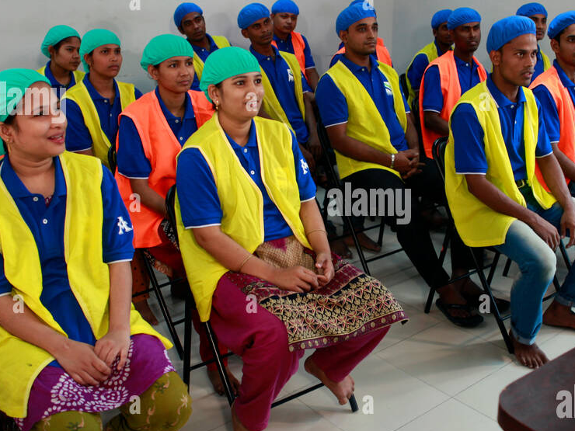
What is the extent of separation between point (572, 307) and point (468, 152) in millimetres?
984

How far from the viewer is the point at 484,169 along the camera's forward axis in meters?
2.76

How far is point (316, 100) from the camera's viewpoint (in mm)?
3714

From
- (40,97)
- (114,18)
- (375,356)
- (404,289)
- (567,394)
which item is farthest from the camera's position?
(114,18)

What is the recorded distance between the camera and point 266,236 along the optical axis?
2.41 meters

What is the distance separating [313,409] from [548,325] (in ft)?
4.34

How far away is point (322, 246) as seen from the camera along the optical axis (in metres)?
2.46

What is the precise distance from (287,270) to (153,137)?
3.64ft

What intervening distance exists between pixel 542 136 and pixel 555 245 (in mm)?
554

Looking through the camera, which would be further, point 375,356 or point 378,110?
point 378,110

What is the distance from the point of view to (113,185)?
2.08 m

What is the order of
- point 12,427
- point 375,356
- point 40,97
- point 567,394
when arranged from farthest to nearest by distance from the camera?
point 375,356 > point 12,427 > point 40,97 > point 567,394

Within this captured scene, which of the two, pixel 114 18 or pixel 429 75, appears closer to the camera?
pixel 429 75

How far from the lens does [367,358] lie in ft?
9.49

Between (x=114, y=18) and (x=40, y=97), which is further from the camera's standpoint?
(x=114, y=18)

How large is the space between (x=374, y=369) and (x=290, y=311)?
81 centimetres

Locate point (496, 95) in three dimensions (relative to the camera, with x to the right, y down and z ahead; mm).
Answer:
(947, -543, 2829)

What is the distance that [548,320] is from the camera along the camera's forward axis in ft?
9.99

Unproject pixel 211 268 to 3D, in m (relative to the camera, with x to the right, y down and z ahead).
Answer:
(-0.27, 0.19, 2.35)

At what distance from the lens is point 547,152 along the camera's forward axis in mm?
2948

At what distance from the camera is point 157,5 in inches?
209

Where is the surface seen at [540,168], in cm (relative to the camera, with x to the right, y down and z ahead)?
(122, -23, 299)

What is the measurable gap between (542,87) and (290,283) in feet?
5.80
